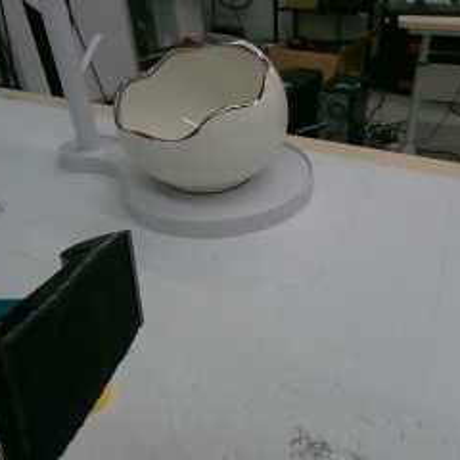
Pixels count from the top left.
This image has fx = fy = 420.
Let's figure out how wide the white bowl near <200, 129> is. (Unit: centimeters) 12.2
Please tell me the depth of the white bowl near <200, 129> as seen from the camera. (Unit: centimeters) 27.4
